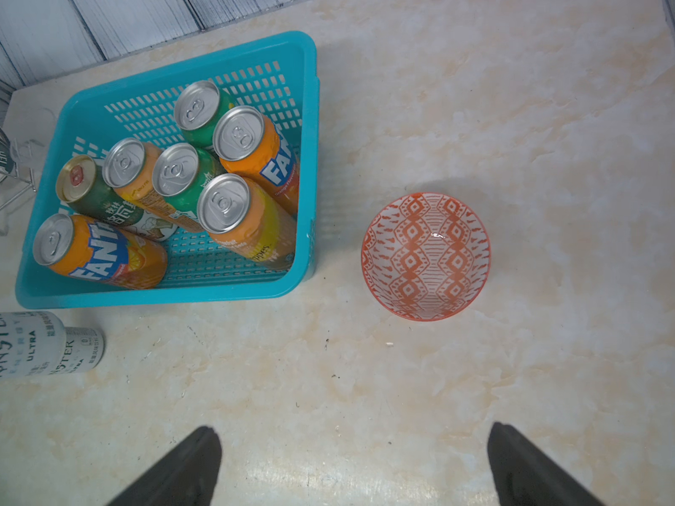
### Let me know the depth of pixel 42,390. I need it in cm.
43.4 centimetres

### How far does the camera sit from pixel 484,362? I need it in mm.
263 millimetres

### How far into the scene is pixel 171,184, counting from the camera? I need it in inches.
11.3 inches

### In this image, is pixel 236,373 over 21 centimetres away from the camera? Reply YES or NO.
YES

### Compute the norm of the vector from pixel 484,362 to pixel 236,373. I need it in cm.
27.9 centimetres

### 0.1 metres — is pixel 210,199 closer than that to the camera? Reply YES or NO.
NO

